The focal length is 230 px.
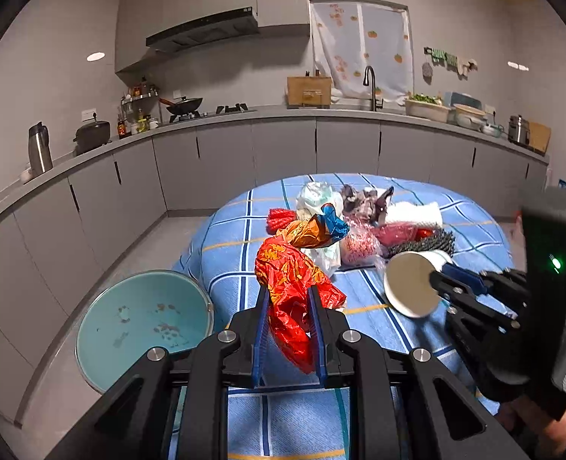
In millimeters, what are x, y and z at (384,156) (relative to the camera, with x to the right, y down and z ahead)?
(684, -504, 1416)

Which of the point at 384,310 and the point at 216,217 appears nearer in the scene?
the point at 384,310

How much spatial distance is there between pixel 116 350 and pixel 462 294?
46.7 cm

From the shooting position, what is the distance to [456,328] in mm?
107

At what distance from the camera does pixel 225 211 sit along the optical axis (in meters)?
0.47

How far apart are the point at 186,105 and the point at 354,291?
1.88 meters

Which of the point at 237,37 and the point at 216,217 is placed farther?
the point at 237,37

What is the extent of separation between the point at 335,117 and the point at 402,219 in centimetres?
124.8

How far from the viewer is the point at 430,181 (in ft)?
4.75

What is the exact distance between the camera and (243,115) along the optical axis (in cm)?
137.5

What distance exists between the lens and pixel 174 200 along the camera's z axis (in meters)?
1.77

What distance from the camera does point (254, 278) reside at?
28.4 cm

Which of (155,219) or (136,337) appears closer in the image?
(136,337)

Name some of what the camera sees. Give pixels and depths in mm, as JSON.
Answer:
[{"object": "blue checked cloth", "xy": [226, 244], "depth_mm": 355}, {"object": "cup", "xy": [407, 285], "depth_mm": 215}, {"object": "teal bin", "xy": [136, 349], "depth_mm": 319}]

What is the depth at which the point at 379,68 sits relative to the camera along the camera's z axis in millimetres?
1590

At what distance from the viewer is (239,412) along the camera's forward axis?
185 mm

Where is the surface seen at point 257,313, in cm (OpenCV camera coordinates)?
(-1.1, 3.5, 9.5)

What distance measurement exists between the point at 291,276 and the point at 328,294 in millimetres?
25
